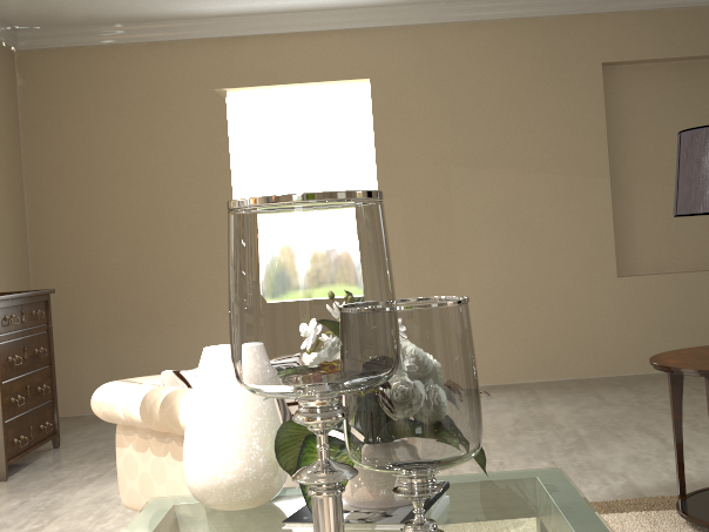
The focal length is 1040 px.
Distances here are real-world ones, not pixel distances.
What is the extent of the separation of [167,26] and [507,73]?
211 centimetres

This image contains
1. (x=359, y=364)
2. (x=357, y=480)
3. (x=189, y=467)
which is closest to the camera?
(x=359, y=364)

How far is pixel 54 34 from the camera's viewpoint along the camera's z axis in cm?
641

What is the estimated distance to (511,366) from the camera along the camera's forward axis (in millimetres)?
6413

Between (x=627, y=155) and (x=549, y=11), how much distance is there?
3.39ft

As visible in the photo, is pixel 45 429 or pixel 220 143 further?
pixel 220 143

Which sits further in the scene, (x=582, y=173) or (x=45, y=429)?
(x=582, y=173)

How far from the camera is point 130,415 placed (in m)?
3.07

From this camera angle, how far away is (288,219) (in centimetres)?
144

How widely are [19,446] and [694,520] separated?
312 centimetres

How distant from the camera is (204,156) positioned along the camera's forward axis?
6.43 metres

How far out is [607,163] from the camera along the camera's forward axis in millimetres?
6374

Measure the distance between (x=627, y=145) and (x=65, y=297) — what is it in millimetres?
3634

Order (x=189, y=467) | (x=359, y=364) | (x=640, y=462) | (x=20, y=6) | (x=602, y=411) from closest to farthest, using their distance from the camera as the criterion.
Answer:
(x=359, y=364)
(x=189, y=467)
(x=640, y=462)
(x=602, y=411)
(x=20, y=6)

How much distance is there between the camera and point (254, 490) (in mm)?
2434

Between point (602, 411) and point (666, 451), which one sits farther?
point (602, 411)

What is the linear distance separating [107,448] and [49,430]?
30 cm

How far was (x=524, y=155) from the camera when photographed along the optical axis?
20.9 ft

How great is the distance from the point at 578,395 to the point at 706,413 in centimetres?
96

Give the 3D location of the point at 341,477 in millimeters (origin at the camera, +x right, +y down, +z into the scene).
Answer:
(-19, 307, 1521)

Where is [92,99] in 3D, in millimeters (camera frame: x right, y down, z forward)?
(-1611, -1027, 6437)

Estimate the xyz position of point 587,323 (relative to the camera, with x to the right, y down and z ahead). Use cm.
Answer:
(144, 36, 640)

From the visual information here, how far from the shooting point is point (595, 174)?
6.38 meters
